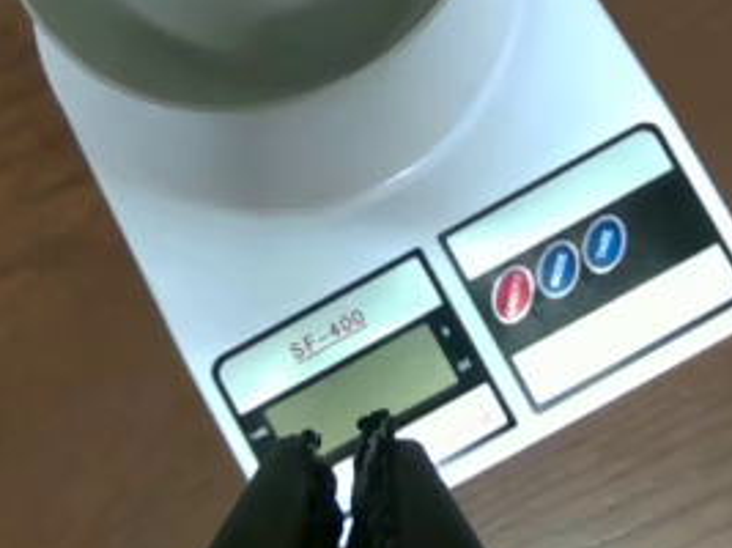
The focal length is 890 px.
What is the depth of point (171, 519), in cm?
26.6
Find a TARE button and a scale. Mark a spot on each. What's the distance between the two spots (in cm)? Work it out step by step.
TARE button: at (604, 242), depth ≈ 24.6 cm
Scale: at (475, 300), depth ≈ 24.7 cm
Difference across the image ≈ 3.9 cm
Depth difference = 24.7 − 24.6 = 0.1 cm
Straight-line distance = √(difference across the image² + depth difference²) = √(3.9² + 0.1²) = 3.9 cm
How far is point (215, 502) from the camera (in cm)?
26.5
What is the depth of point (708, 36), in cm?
27.0
